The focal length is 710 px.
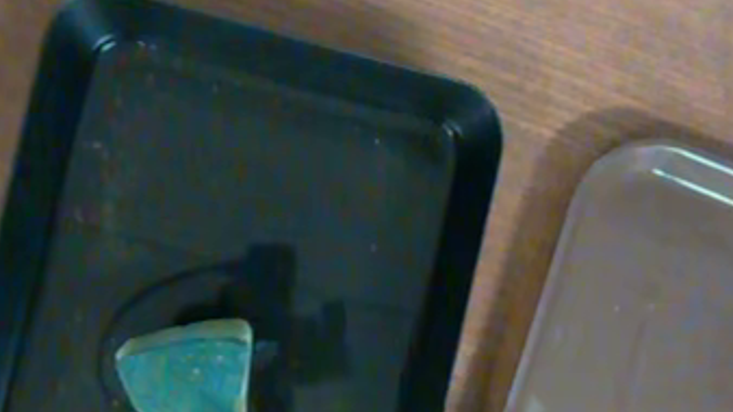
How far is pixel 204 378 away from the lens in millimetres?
280

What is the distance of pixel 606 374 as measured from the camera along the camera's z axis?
340 mm

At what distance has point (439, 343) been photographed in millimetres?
316

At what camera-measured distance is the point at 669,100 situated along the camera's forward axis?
36.0 centimetres

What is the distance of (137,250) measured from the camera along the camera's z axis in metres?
0.31

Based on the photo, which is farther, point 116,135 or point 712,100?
point 712,100

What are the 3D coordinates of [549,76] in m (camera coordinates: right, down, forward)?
(0.091, -0.063, 0.352)

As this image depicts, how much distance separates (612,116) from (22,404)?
30.6 cm

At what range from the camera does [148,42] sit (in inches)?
12.53

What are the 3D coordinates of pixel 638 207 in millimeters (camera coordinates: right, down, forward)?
(136, 1, 350)

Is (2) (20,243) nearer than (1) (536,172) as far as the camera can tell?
Yes

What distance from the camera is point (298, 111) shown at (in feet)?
1.08

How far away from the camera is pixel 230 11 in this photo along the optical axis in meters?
0.33

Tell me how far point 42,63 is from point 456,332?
0.20m

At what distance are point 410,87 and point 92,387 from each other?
191 millimetres

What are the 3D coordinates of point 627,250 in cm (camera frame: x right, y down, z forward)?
(13.0, 2.2, 34.7)

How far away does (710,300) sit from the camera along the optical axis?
351mm

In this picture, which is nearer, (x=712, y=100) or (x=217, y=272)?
(x=217, y=272)

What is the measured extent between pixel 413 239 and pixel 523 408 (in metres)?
0.10

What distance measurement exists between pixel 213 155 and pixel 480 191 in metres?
0.12

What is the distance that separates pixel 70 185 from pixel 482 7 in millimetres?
209
